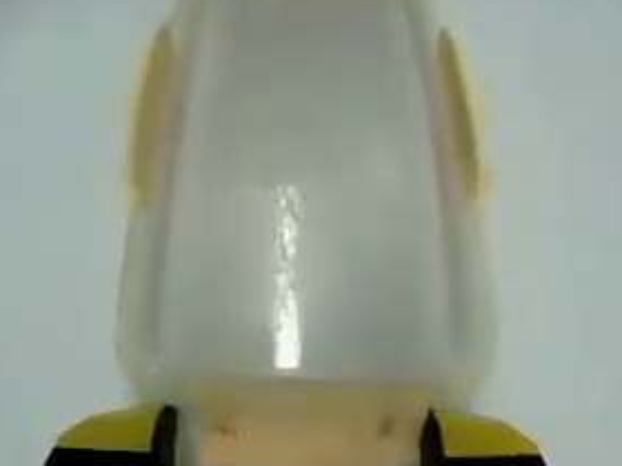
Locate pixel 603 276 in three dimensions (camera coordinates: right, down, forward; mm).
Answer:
(105, 17, 146)

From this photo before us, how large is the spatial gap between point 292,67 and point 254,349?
3.90 inches

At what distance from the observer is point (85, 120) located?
0.523ft

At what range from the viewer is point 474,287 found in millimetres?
139

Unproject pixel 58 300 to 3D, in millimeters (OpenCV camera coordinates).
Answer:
(-80, 23, 134)

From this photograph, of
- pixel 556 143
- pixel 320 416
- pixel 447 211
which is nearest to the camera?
pixel 320 416

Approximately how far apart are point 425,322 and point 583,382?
6.2 centimetres

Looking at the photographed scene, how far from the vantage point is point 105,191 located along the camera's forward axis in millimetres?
149

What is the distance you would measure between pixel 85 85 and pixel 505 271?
17.0cm

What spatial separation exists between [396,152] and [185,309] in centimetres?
8.3

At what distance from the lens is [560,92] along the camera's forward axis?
0.577 ft

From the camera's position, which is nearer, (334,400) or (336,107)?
(334,400)

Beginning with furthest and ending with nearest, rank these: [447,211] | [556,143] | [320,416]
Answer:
[556,143] → [447,211] → [320,416]

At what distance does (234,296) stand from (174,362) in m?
0.025

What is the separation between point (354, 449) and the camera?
117 millimetres

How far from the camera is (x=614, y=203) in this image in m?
0.157

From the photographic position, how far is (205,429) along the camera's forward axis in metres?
0.117

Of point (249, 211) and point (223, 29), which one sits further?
point (223, 29)

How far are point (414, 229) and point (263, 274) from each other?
0.156 feet

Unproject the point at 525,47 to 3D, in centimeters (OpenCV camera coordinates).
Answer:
(9.7, -8.2, 18.5)

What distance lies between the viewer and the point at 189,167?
0.145 metres

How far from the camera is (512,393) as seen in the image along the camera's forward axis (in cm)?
13.0

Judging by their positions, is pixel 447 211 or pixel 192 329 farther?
pixel 447 211
